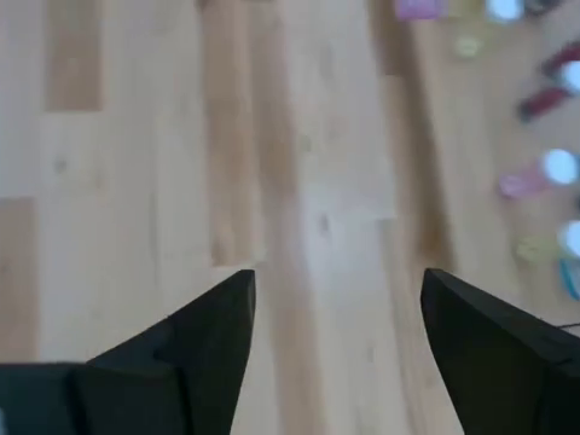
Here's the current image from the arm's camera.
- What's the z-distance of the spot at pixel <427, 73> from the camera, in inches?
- 13.9 inches.
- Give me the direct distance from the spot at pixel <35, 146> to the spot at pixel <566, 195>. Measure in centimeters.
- 47.1 centimeters.
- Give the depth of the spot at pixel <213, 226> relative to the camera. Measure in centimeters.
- 34.5 centimeters.
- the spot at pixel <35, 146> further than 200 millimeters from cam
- Yes.
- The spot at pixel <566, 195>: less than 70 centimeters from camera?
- Yes.
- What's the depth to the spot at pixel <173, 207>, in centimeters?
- 34.4 centimeters.
